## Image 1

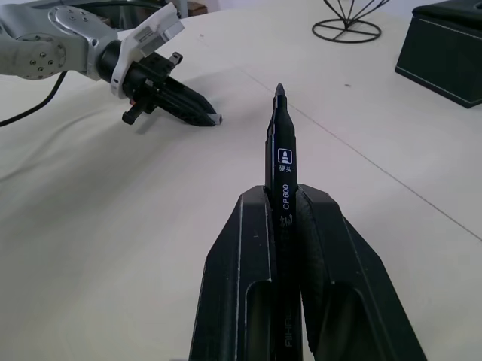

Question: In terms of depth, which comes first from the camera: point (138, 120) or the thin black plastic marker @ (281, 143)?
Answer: the thin black plastic marker @ (281, 143)

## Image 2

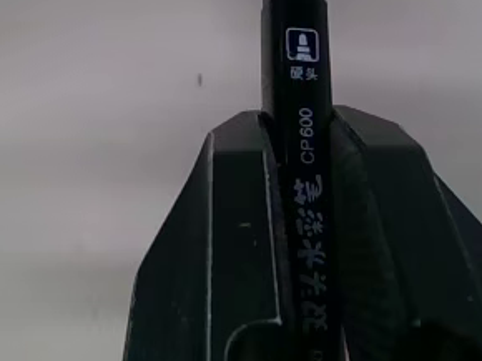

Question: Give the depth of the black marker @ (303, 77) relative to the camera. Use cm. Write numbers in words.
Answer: nine centimetres

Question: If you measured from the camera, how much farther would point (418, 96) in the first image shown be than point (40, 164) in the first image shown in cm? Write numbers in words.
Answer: eight centimetres

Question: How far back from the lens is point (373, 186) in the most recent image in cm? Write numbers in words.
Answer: seven centimetres

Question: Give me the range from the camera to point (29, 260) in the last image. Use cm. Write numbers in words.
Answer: seventeen centimetres

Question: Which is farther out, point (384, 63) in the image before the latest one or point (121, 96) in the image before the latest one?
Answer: point (384, 63) in the image before the latest one

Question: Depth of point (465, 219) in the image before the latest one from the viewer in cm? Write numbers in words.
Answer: twenty-five centimetres

